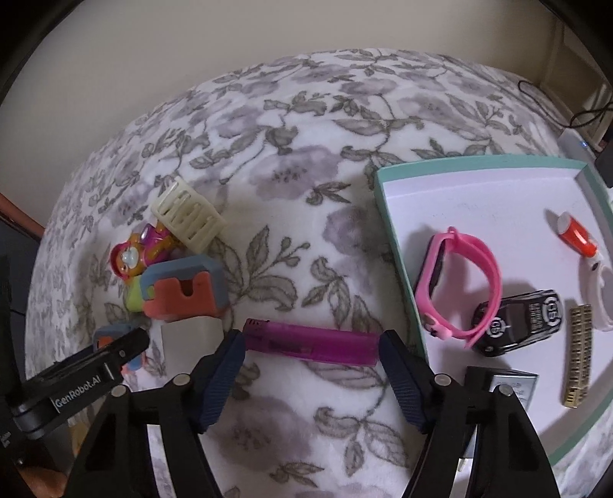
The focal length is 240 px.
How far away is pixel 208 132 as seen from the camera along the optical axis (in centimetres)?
22.6

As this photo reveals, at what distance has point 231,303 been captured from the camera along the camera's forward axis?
0.506 ft

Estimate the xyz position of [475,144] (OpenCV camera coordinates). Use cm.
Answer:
(15.4, -11.8, 15.8)

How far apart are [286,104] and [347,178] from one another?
13.7 cm

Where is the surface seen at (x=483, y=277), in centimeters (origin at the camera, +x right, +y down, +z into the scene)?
(11.3, 0.5, 12.5)

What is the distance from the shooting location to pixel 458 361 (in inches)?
4.47

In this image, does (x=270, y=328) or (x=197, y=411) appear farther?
(x=270, y=328)

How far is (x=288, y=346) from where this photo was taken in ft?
0.421

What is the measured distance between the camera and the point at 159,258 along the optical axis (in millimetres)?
158

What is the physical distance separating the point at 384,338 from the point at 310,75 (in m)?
0.320

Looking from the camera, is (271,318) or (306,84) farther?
(306,84)

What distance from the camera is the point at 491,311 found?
93 mm

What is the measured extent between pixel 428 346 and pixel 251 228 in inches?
5.69

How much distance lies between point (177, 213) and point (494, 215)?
227mm

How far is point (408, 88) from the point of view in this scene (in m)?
0.196

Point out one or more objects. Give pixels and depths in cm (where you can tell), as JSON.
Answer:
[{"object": "gold strip", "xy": [578, 354]}, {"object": "purple lighter", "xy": [312, 343], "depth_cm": 12.6}, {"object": "pink wristband", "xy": [460, 287], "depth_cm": 12.7}, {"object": "wall", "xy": [396, 25]}, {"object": "black toy car", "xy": [521, 322]}, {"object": "teal-rimmed white tray", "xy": [398, 230]}]

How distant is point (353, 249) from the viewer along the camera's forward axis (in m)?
0.150

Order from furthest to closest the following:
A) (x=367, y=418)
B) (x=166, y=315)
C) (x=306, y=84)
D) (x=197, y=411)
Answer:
(x=306, y=84) → (x=166, y=315) → (x=367, y=418) → (x=197, y=411)
